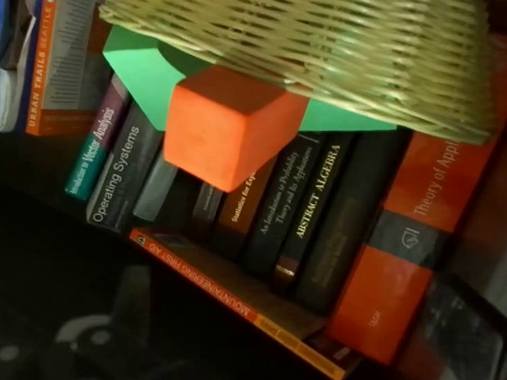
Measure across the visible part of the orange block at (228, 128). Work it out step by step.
Physical size ≈ 4.9 cm
Opposite edges: (209, 183), (248, 76)
Size in the image = √((248 − 209)² + (183 − 76)²) = 114 px
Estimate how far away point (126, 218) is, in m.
0.477
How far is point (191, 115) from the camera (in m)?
0.204
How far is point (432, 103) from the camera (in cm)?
21.3
